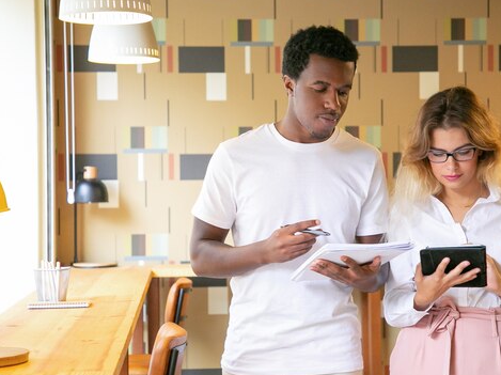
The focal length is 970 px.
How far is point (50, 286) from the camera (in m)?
3.65
